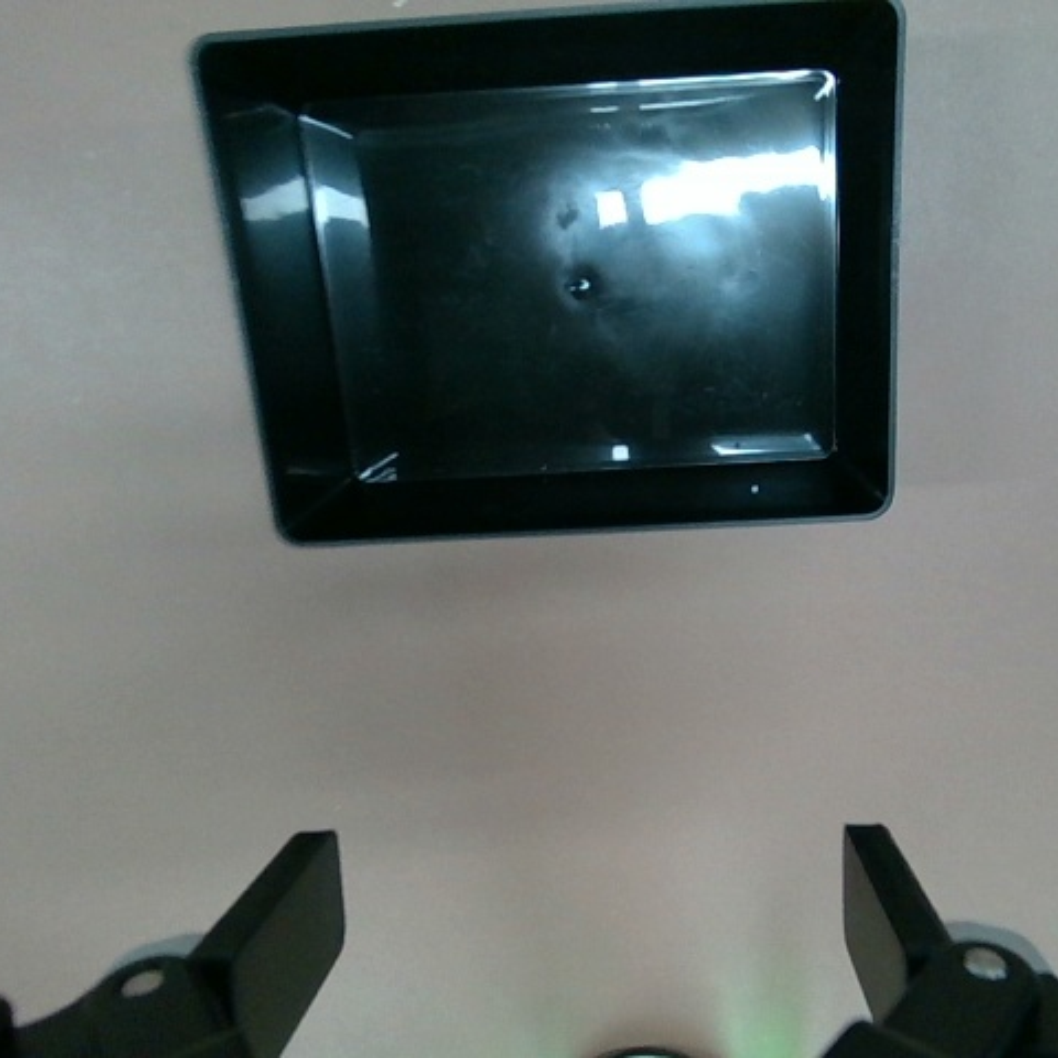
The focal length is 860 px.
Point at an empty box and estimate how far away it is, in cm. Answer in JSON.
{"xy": [865, 263], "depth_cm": 45.3}
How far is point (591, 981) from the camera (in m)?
0.65
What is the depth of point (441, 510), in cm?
49.0
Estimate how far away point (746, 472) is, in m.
0.52
